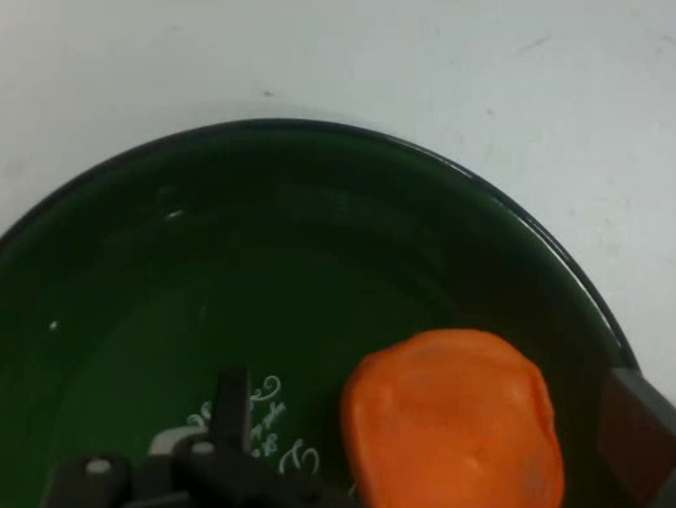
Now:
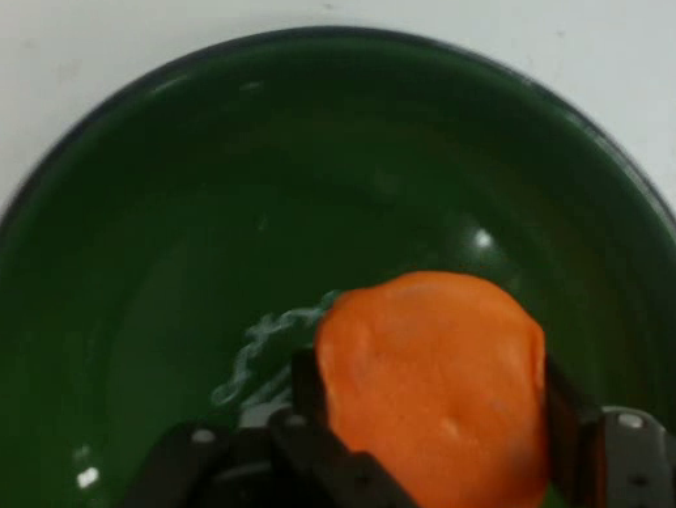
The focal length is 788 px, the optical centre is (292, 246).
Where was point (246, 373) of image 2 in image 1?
hidden
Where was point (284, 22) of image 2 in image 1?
[223, 111]
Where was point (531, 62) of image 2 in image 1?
[463, 140]
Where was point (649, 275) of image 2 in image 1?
[581, 349]
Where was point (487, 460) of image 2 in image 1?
out of view
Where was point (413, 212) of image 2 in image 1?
[352, 293]
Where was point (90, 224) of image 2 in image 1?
[32, 321]
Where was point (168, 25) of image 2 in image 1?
[111, 118]
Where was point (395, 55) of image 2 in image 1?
[324, 145]
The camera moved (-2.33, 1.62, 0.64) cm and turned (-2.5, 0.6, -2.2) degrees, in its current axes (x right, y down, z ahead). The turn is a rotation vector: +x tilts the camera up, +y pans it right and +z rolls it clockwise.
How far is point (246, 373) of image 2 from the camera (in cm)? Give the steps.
Same point in image 1: hidden, so can't triangulate
Depth ≈ 25.3 cm
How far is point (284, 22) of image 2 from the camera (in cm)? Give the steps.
Same point in image 1: (223, 111)
Lens distortion: small
Without the rotation = (223, 111) rotated by (2.5, -0.6, 2.2) degrees = (220, 72)
Shift in x = 220 - 284 = -64 px
Pixels from centre = 220 - 292 = -72 px
Depth = (focal length × move right - pixels from centre × move ahead) / shift = (788 × (-2.33) - (-72) × 0.64) / (-64) = (-1836.04 - (-46.08)) / (-64) = -1789.96 / (-64) = 28.0 cm
